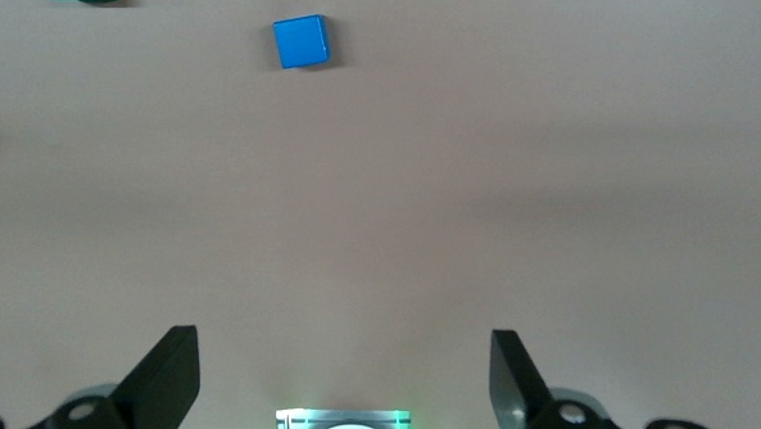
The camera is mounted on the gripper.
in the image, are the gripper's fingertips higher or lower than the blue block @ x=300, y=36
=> lower
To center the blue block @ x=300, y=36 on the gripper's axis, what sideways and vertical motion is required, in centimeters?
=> 7.2 cm to the left and 14.7 cm up
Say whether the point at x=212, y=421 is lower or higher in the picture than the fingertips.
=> lower
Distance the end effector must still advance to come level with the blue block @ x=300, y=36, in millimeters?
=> 379 mm
